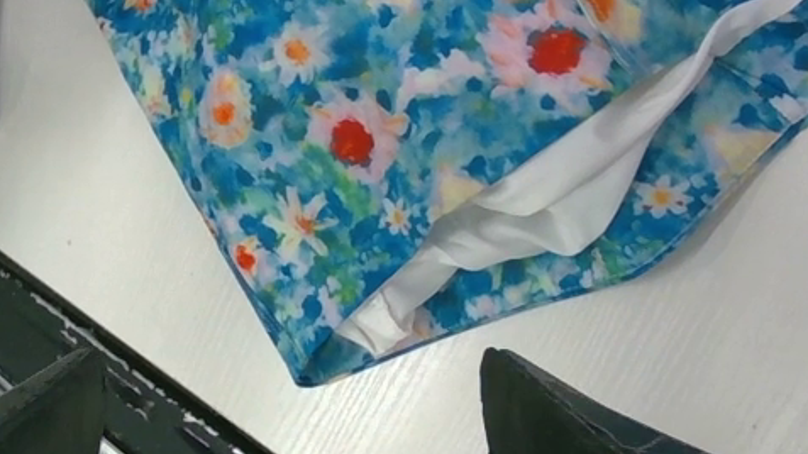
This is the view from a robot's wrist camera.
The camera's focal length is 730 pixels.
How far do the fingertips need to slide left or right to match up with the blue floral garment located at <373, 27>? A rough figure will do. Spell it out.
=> four centimetres to the right
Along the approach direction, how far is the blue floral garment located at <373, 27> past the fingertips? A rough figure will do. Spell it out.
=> twenty-two centimetres
